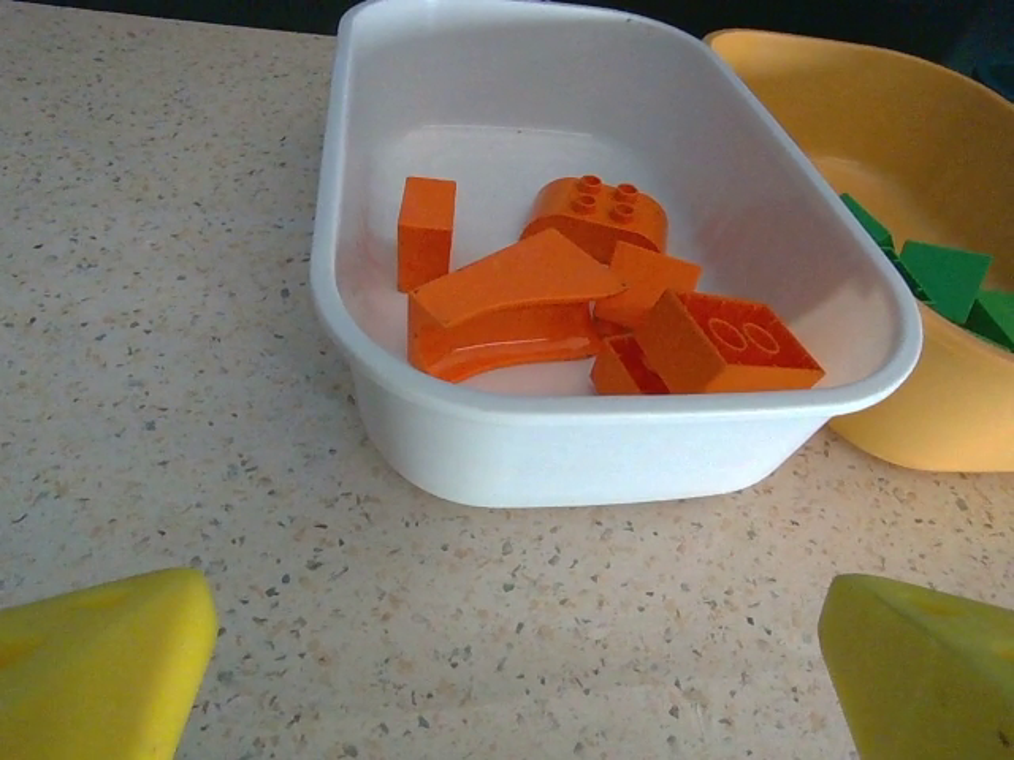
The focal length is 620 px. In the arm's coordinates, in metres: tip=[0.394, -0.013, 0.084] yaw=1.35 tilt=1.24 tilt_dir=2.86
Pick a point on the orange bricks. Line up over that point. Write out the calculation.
Orange bricks: pixel (555, 309)
Going straight down, the gripper lands at: (464, 730)
Offset right in the image ≈ 0.020 m
Offset up in the image ≈ 0.125 m
Image right, in the arm's axes = (cos(yaw), sin(yaw)) = (cos(1.35), sin(1.35)) = (0.219, 0.976)
Image up, in the arm's axes = (-sin(yaw), cos(yaw)) = (-0.976, 0.219)
Move = offset right × image right + offset up × image up = 0.020 × (0.219, 0.976) + 0.125 × (-0.976, 0.219) = (-0.118, 0.047) m
Target = tip + move = (0.394, -0.013) + (-0.118, 0.047) = (0.276, 0.034) m
Length of the move = √((-0.118)² + 0.047²) = 0.127 m
Lined up to begin with (within 0.02 m)? 0.127 ≥ 0.02, so no
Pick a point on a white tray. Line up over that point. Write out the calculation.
White tray: pixel (634, 459)
Going straight down, the gripper lands at: (464, 730)
Offset right in the image ≈ 0.034 m
Offset up in the image ≈ 0.052 m
Image right, in the arm's axes = (cos(yaw), sin(yaw)) = (cos(1.35), sin(1.35)) = (0.219, 0.976)
Image up, in the arm's axes = (-sin(yaw), cos(yaw)) = (-0.976, 0.219)
Move = offset right × image right + offset up × image up = 0.034 × (0.219, 0.976) + 0.052 × (-0.976, 0.219) = (-0.043, 0.045) m
Target = tip + move = (0.394, -0.013) + (-0.043, 0.045) = (0.351, 0.032) m
Length of the move = √((-0.043)² + 0.045²) = 0.062 m
Lined up to begin with (within 0.02 m)? 0.062 ≥ 0.02, so no
